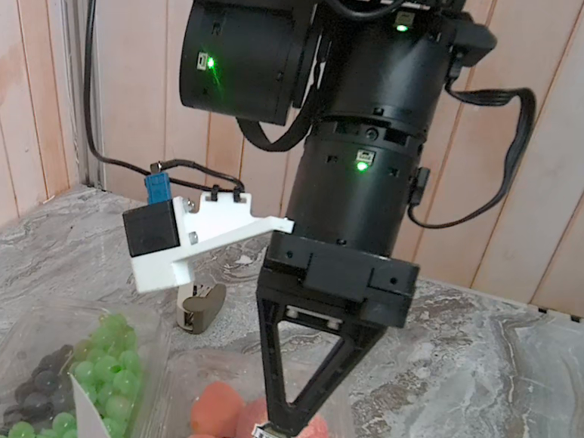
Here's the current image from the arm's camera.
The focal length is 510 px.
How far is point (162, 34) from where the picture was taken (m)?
0.722
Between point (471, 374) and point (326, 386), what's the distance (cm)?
26.6
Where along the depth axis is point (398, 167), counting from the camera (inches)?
10.4
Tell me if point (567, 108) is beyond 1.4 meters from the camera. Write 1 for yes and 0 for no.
0
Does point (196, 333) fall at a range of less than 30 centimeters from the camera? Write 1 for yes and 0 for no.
0
